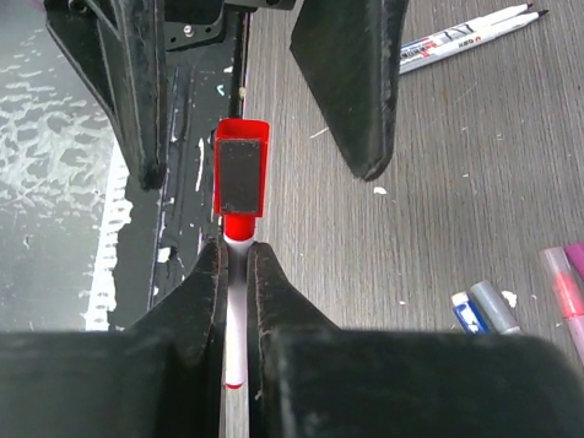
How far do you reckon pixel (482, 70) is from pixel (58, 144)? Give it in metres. 0.407 metres
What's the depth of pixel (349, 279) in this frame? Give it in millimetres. About 341 millimetres.
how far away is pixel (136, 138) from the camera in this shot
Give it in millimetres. Looks like 114 millimetres.
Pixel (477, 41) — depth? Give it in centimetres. It's roughly 35.0 centimetres from the lens.
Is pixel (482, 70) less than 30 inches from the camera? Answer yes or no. yes
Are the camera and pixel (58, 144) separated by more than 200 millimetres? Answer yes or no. yes
